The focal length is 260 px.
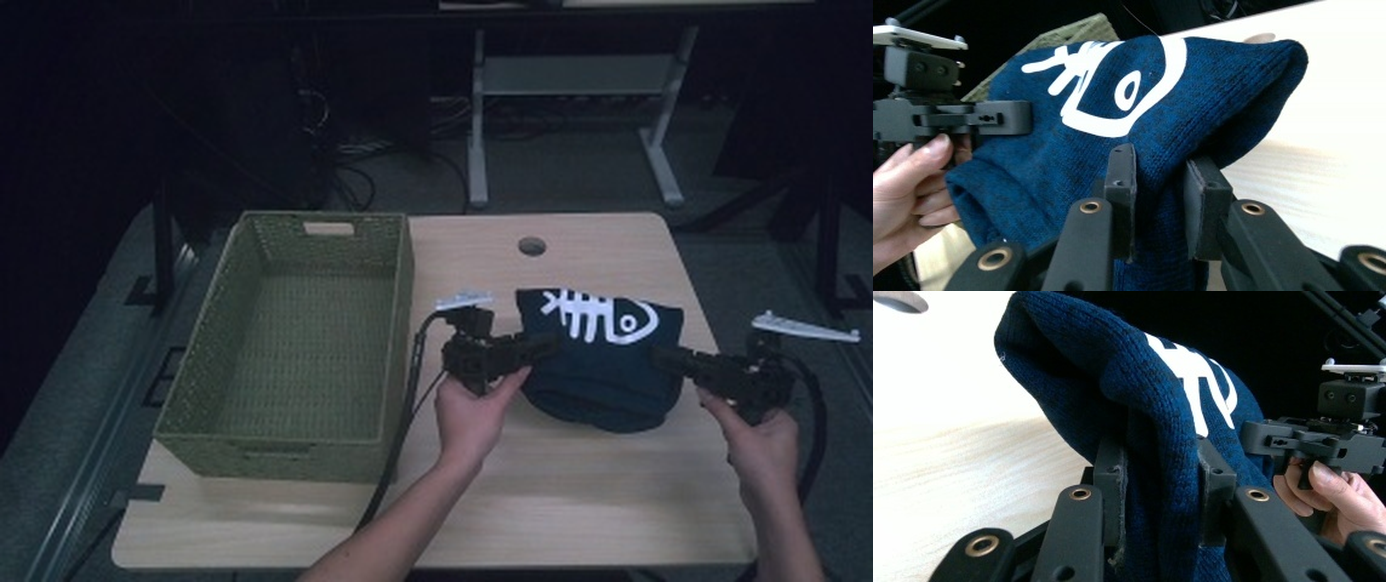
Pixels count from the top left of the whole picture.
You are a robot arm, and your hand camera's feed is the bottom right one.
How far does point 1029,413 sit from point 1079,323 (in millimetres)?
211

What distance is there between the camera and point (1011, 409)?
264 mm

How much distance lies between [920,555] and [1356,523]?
32.9cm

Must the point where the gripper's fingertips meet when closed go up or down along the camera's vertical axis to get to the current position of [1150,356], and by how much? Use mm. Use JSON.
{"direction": "up", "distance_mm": 32}

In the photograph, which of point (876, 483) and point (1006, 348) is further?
point (876, 483)

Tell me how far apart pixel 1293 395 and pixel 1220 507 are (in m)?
1.119

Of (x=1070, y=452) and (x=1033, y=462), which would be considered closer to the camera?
(x=1033, y=462)

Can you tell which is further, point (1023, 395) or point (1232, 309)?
point (1232, 309)

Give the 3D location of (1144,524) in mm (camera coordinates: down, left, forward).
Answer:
(30, -5, 90)

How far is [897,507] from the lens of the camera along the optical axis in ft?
0.528

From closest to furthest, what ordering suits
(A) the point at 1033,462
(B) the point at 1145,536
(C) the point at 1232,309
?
(B) the point at 1145,536
(A) the point at 1033,462
(C) the point at 1232,309

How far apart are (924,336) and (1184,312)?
1132mm

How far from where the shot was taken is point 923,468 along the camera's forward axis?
0.183m

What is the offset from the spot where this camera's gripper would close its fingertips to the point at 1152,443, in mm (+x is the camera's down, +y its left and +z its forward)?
(-5, 2, -26)

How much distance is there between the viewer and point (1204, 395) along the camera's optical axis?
0.459 feet

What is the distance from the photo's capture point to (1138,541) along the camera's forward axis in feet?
0.291

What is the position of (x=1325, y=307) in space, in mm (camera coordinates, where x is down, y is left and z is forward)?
(-436, -659, 879)

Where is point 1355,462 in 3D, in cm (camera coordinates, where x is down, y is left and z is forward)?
(2.0, -17.5, 20.2)

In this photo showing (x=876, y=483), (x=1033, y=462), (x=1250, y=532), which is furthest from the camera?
(x=1033, y=462)

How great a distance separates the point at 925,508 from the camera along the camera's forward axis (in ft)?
0.554

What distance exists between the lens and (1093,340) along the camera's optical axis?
0.277ft

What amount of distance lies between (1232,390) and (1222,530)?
14.3cm

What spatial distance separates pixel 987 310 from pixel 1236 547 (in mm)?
403

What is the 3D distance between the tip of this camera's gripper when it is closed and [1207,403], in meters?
0.048

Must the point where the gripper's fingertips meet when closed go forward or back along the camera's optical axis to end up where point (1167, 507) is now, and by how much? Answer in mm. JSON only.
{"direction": "back", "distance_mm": 34}

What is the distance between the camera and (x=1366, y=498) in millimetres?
224

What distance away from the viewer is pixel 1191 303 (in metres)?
1.164
